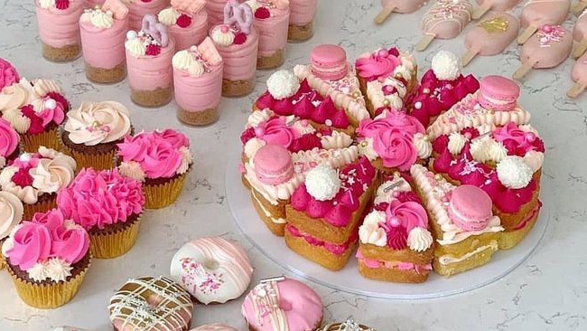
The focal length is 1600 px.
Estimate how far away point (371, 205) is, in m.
1.448
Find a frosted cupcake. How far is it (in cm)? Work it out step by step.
Location: (47, 259)
Endpoints: (43, 307), (51, 210)
Size in the image = √((51 - 43)² + (307 - 210)²) = 97 px
Real size ≈ 8.4 cm
Distance = focal length · real size / size in the image = 1600 · 8.4 / 97 = 138.6 cm
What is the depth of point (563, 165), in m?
1.551
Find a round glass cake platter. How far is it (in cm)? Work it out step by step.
Location: (352, 269)
Endpoints: (238, 226), (512, 269)
Size in the image = √((512 - 238)² + (269 - 226)²) = 277 px
Real size ≈ 24.8 cm
Distance = focal length · real size / size in the image = 1600 · 24.8 / 277 = 143.2 cm
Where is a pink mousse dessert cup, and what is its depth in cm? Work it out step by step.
Location: (237, 49)
Endpoints: (235, 2), (238, 97)
Size in the image = √((238 - 235)² + (97 - 2)²) = 95 px
Real size ≈ 9.5 cm
Distance = focal length · real size / size in the image = 1600 · 9.5 / 95 = 160.0 cm
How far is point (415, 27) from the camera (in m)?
1.742
